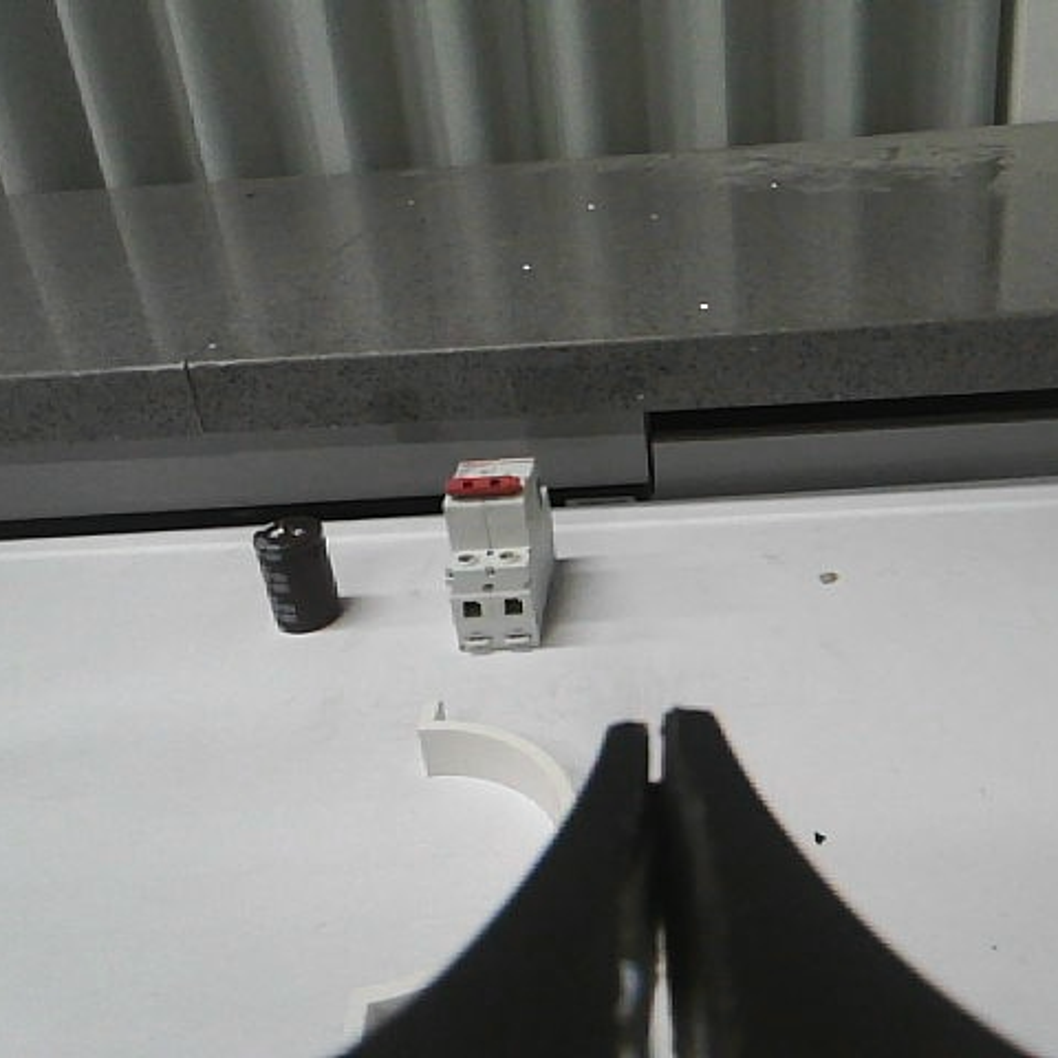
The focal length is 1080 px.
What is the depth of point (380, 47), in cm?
101.0
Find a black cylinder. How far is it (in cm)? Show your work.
Location: (292, 549)
Edge pixels: (282, 518), (314, 629)
Size in the image = √((314 − 282)² + (629 − 518)²) = 116 px
Real size ≈ 5.3 cm
Distance = focal length × real size / size in the image = 1080 × 5.3 / 116 = 49.3 cm
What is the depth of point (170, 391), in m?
0.56
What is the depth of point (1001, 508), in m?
0.56
